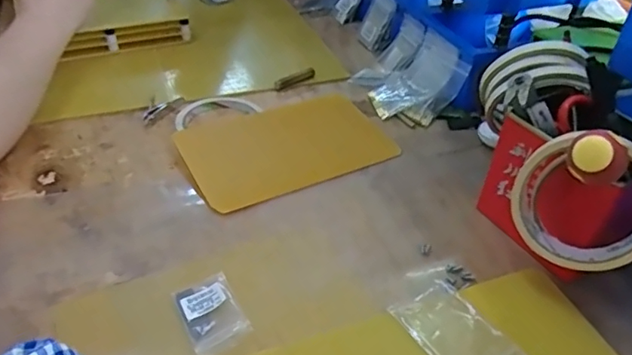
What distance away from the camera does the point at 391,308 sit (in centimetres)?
37.1

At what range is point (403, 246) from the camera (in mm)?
425

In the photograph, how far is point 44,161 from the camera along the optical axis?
491 millimetres

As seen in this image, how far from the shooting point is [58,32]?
0.58 metres

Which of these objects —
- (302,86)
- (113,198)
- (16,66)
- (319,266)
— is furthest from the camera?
(302,86)

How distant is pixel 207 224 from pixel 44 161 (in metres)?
0.18

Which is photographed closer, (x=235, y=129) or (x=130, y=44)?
(x=235, y=129)

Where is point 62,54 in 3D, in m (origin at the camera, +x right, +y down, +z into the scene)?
(-0.294, -0.142, 0.613)

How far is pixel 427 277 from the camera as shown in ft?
1.31

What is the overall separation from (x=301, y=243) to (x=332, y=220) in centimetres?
3.8

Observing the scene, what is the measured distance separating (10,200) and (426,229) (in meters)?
0.36

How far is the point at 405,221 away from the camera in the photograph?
0.45 m

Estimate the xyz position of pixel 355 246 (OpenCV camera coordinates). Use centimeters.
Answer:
(3.2, 5.6, 42.1)

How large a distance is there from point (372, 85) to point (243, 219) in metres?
0.27

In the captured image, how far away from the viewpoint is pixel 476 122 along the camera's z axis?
0.56 metres

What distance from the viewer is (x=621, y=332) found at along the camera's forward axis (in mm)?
369

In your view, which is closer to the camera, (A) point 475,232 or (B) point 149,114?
(A) point 475,232

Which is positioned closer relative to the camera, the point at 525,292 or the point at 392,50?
the point at 525,292

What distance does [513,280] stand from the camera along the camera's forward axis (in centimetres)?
40.0

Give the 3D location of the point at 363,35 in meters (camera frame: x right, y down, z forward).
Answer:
(0.064, -0.189, 0.710)

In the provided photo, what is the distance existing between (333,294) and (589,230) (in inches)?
7.41

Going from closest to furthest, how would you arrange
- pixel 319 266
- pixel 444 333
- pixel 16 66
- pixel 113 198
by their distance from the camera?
1. pixel 444 333
2. pixel 319 266
3. pixel 113 198
4. pixel 16 66

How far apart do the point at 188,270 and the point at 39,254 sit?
0.386 ft
